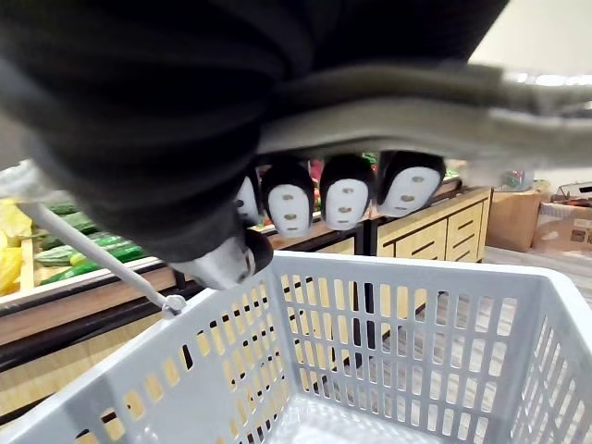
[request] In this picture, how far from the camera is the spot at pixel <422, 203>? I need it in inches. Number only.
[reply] 3.7
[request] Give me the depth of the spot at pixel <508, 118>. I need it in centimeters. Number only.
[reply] 6.1
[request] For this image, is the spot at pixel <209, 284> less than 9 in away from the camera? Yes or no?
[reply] Yes
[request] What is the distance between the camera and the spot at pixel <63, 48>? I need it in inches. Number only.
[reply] 1.5
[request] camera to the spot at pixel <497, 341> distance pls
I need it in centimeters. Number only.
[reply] 23.2
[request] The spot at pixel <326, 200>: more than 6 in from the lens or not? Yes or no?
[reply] No
